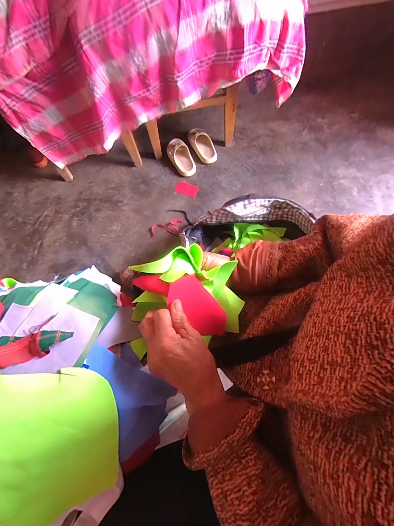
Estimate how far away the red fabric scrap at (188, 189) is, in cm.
103.4
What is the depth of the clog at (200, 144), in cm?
107.9
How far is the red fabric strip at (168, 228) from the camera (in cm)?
95.3
